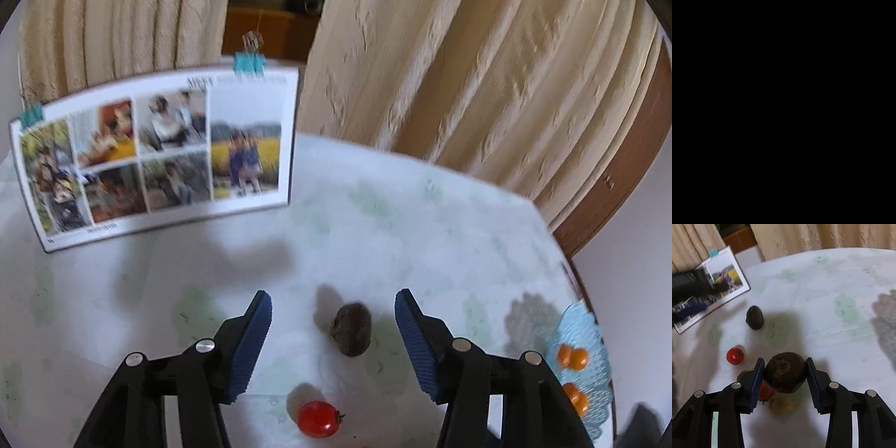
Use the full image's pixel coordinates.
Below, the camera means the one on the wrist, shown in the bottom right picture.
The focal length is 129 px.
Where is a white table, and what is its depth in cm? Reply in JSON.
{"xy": [827, 280], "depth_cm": 26.3}
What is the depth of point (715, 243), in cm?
44.6
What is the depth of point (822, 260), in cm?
33.0
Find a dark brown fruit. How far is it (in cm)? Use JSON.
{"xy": [785, 372], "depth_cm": 10.3}
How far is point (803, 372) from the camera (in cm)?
10.7
